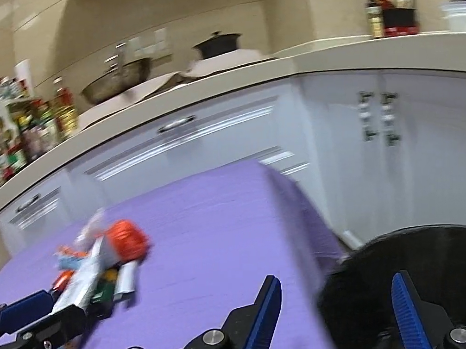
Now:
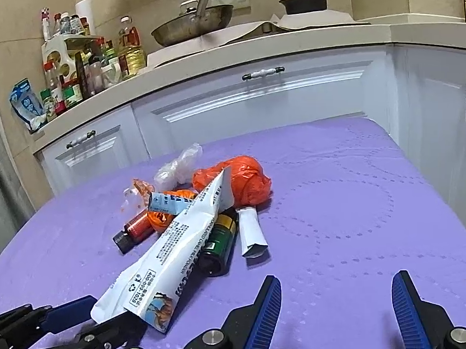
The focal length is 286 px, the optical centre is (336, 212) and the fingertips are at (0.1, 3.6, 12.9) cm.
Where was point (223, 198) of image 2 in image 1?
[106, 257]
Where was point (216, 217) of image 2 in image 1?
[101, 273]
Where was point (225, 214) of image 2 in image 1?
[113, 269]
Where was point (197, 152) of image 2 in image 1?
[102, 216]
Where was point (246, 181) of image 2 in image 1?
[122, 241]
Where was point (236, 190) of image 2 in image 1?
[119, 249]
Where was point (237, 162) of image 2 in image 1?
[118, 225]
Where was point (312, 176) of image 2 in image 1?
[184, 228]
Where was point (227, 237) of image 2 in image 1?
[110, 288]
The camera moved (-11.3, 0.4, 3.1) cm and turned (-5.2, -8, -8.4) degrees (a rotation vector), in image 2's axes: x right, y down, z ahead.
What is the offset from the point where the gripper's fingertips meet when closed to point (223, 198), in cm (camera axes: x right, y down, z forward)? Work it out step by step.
In image 1: (106, 257)
Lens distortion: too large to triangulate
Depth by eye ≈ 21.6 cm
Right of the camera ≈ -9.1 cm
Down from the camera ≈ -1.1 cm
Offset = (right, down, depth) - fingertips = (-9.1, -1.1, 21.6) - (0.1, 3.6, 12.9) = (-9.2, -4.7, 8.7) cm
Between the fingers? no
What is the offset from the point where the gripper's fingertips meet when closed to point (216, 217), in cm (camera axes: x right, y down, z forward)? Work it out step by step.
In image 1: (101, 273)
Lens distortion: too large to triangulate
Depth by eye ≈ 20.1 cm
Right of the camera ≈ -9.0 cm
Down from the camera ≈ 0.4 cm
Offset = (right, down, depth) - fingertips = (-9.0, 0.4, 20.1) - (0.1, 3.6, 12.9) = (-9.1, -3.2, 7.2) cm
Between the fingers? no
